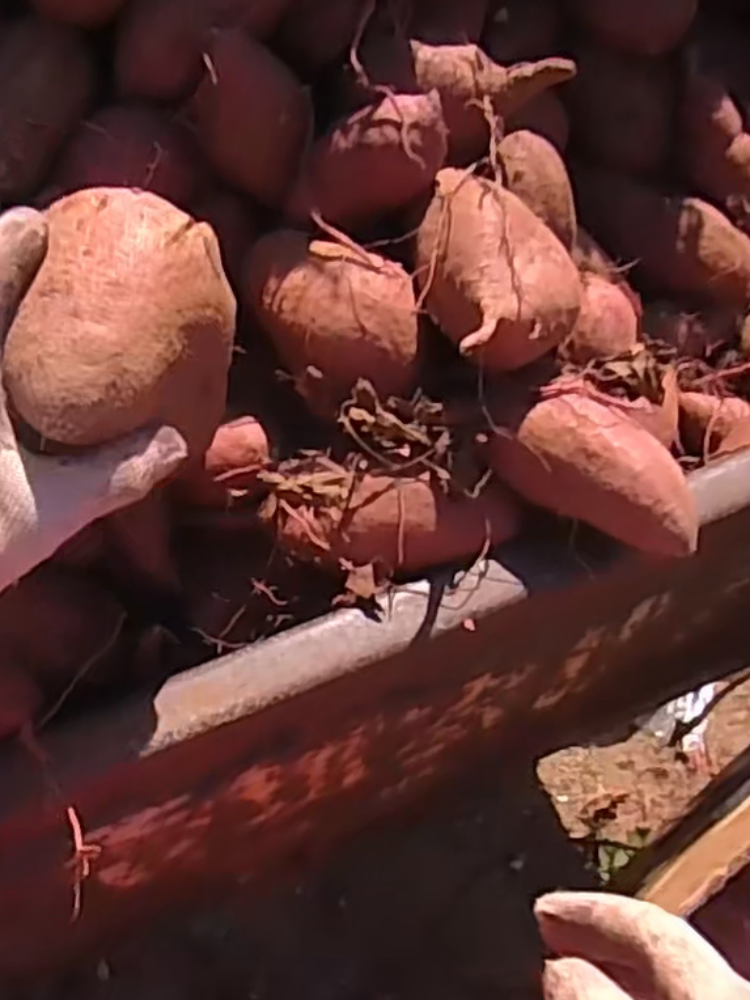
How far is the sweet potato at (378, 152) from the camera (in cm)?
42.7
